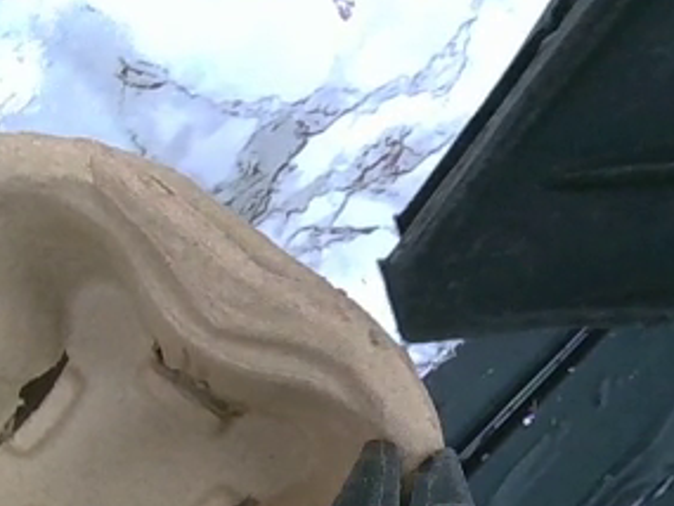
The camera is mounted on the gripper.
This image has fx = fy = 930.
### Find the depth of pixel (x=450, y=190).
5.4 inches

### I want to know how far pixel (x=549, y=393) is from the camera.
12.7 inches

### camera to pixel (x=634, y=306) distance pls
5.2 inches

### Which is more close to camera, pixel (x=642, y=57) or pixel (x=436, y=41)?
Pixel (x=642, y=57)

